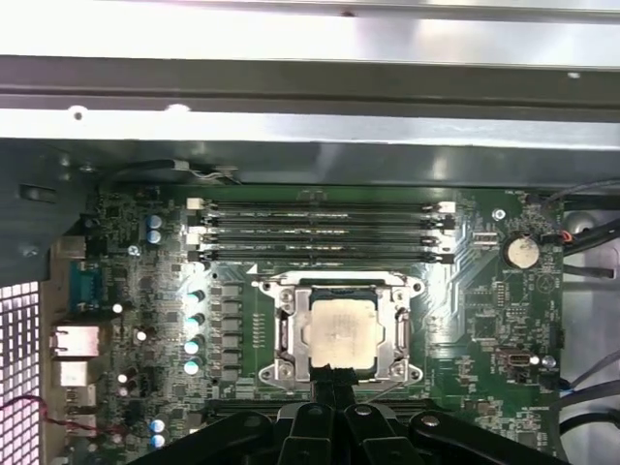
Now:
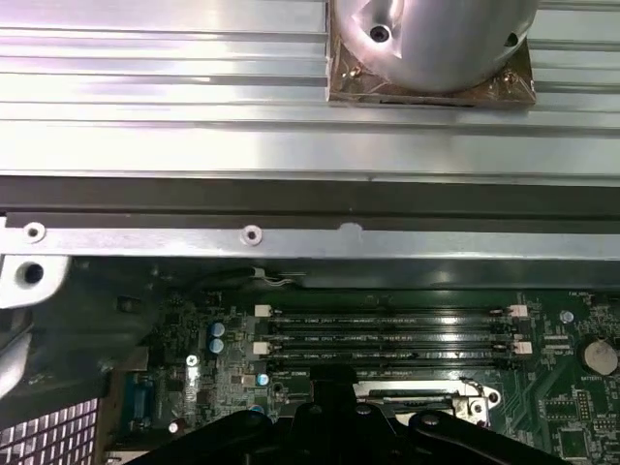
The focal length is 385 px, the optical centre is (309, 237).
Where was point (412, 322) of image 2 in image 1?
[345, 216]
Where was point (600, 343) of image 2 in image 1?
[525, 239]
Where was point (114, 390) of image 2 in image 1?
[56, 275]
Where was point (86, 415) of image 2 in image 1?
[26, 295]
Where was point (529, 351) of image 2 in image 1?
[456, 245]
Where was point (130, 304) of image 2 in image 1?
[36, 193]
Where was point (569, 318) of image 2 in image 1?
[500, 215]
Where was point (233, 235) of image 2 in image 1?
[59, 116]
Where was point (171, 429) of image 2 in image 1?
[116, 310]
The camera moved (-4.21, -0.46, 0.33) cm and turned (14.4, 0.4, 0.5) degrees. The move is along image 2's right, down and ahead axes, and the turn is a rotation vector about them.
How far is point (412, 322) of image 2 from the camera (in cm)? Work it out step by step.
Match in image 1: (345, 216)
Lens distortion: small
With the camera's turn undone = (345, 216) rotated by (-14.4, -0.4, -0.5) degrees = (343, 313)
Parallax in x = 343 - 412 = -69 px
Pixels from centre = 343 - 309 = 34 px
Depth = (focal length * move right - pixels from centre * move ahead) / parallax = (385 * (-4.21) - 34 * 0.33) / (-69) = (-1620.85 - 11.22) / (-69) = -1632.07 / (-69) = 23.7 cm
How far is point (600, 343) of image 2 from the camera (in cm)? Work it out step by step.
Match in image 1: (525, 239)
Lens distortion: small
With the camera's turn undone = (525, 239) rotated by (-14.4, -0.4, -0.5) degrees = (529, 336)
Parallax in x = 529 - 600 = -71 px
Pixels from centre = 529 - 309 = 220 px
Depth = (focal length * move right - pixels from centre * move ahead) / parallax = (385 * (-4.21) - 220 * 0.33) / (-71) = (-1620.85 - 72.6) / (-71) = -1693.45 / (-71) = 23.9 cm
